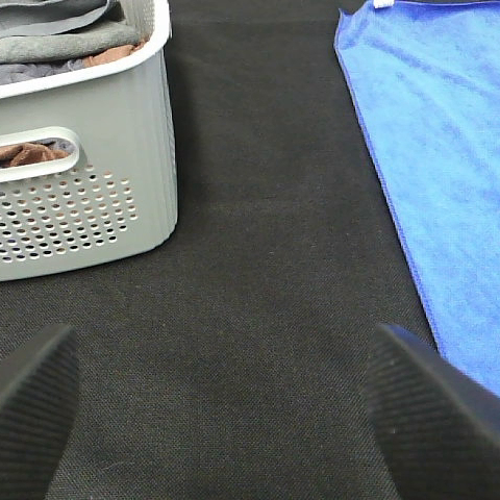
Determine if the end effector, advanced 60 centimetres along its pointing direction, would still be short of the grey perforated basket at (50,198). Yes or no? no
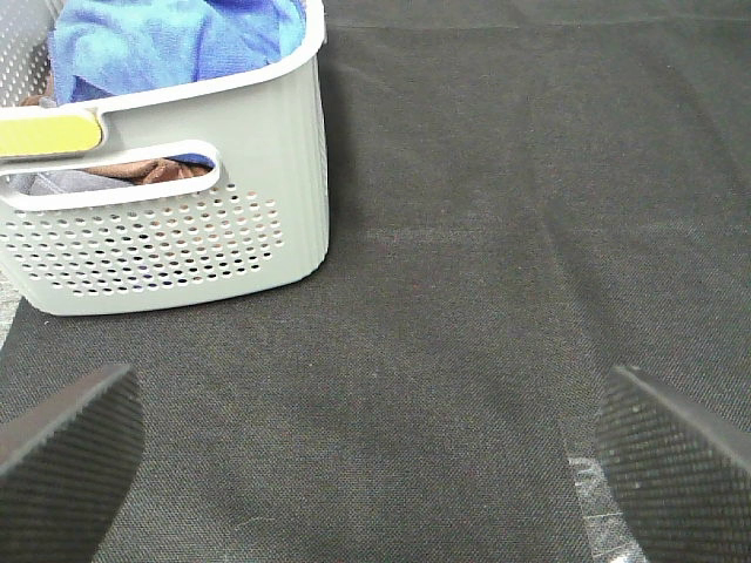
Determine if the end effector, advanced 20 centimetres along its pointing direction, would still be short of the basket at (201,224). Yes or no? yes
